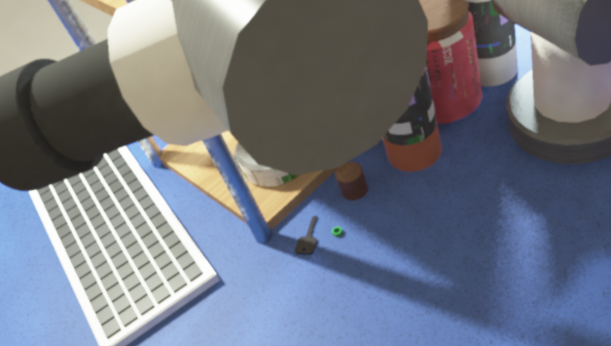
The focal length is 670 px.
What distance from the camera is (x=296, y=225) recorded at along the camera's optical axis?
0.709 meters

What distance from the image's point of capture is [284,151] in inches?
11.56

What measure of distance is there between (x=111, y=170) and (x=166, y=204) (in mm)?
99

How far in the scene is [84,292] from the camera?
27.92 inches

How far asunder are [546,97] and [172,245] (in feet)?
1.354

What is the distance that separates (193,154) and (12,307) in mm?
262

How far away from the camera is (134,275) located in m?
0.702

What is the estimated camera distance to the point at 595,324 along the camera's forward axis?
54.0 centimetres

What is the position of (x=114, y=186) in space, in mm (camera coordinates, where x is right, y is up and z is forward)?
(-230, -16, 811)

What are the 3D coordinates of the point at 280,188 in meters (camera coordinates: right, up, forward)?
(-0.027, -0.017, 0.733)

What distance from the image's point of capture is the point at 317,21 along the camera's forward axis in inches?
10.44

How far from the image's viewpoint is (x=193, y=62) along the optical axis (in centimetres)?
29.0

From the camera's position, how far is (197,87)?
0.300 meters

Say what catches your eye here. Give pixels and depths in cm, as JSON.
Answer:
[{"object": "cylinder", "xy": [351, 180], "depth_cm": 68.8}, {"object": "keyboard", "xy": [122, 249], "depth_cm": 73.8}, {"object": "jar", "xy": [450, 56], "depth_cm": 67.8}, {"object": "key", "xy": [307, 241], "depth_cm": 68.5}]
